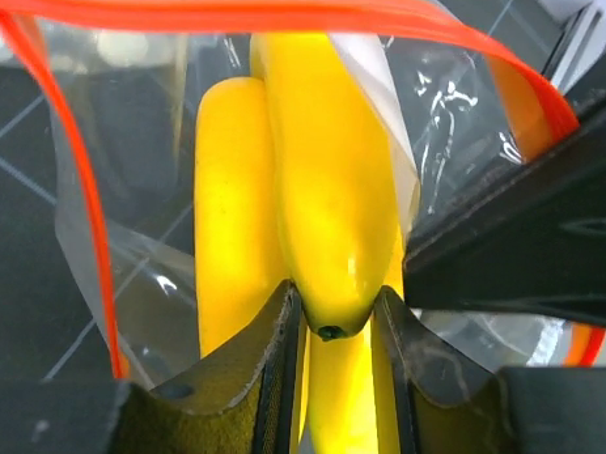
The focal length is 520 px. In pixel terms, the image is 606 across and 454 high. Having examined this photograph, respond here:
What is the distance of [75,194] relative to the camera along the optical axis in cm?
32.2

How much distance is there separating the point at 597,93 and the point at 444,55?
0.402 metres

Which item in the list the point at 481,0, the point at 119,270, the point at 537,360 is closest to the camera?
the point at 119,270

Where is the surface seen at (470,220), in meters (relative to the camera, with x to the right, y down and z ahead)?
(0.032, -0.001, 0.095)

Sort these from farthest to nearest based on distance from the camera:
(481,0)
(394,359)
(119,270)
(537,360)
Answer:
1. (481,0)
2. (537,360)
3. (119,270)
4. (394,359)

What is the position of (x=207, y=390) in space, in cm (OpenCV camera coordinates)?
(-1.4, 2.4, 7.6)

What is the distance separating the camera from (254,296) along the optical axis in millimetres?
147

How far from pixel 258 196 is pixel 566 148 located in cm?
8.7

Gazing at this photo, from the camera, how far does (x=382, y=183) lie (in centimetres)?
12.9

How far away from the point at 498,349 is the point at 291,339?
35.3cm

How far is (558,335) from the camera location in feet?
1.468

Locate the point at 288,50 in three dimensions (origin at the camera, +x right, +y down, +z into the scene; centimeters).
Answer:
(-0.4, -4.8, 14.0)

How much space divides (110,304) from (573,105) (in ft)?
0.949

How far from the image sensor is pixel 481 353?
1.336 feet

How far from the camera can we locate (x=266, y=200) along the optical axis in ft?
0.487

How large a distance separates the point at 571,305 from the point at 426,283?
29 mm

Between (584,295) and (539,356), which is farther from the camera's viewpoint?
(539,356)

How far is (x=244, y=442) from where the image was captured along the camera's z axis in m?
0.062

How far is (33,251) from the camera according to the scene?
30.8 centimetres

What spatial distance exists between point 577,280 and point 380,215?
4.9cm

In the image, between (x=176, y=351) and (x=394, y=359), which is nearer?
(x=394, y=359)

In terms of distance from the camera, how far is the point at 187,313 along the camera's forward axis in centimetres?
33.6

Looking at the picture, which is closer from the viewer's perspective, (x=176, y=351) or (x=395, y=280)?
(x=395, y=280)
